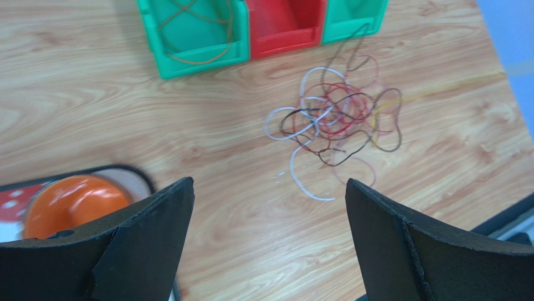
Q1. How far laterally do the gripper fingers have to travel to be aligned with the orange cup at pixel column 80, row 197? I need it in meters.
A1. 0.172 meters to the left

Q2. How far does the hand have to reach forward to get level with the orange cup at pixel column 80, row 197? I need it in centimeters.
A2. 4.2 centimeters

